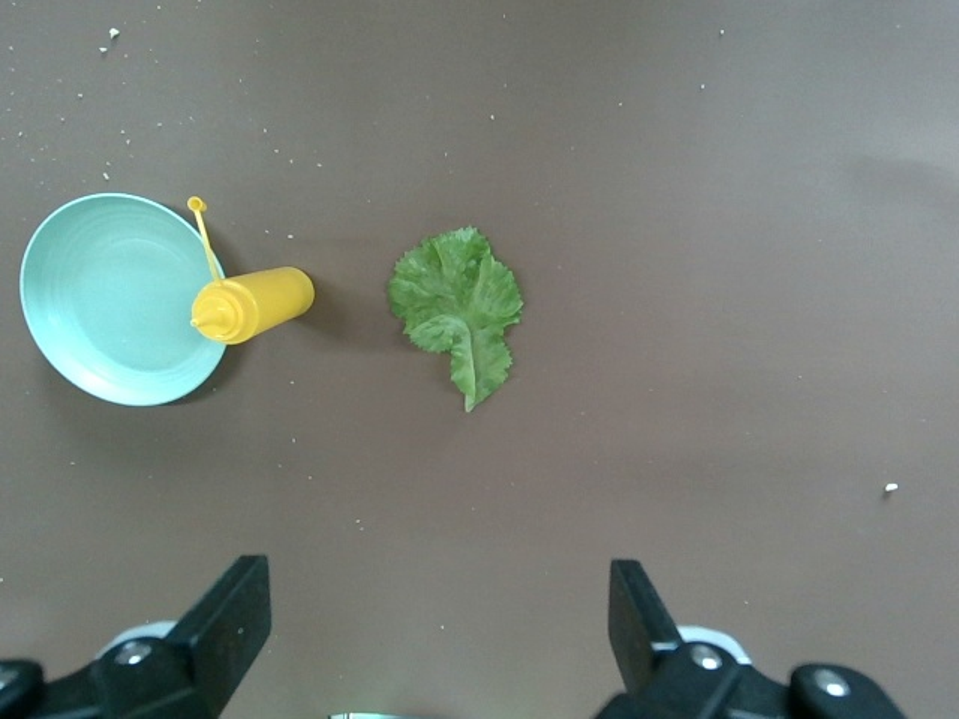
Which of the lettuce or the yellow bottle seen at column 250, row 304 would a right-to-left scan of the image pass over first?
The lettuce.
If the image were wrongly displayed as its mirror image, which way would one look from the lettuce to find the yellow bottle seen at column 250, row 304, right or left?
Right.
